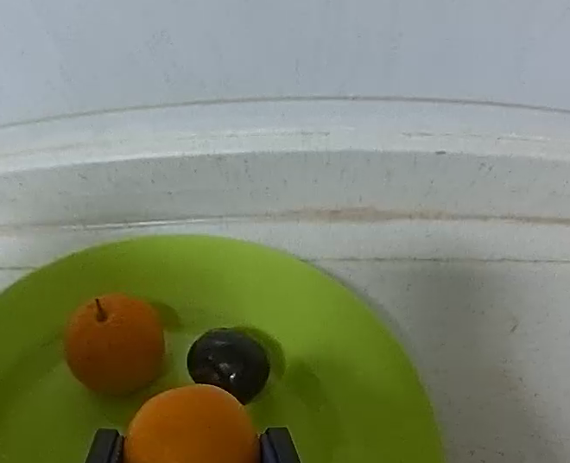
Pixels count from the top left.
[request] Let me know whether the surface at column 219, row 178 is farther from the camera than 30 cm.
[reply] No.
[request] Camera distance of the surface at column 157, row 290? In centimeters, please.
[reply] 22.4
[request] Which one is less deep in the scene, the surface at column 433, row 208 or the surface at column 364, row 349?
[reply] surface at column 364, row 349
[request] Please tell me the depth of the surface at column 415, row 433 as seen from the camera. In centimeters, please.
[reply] 17.3
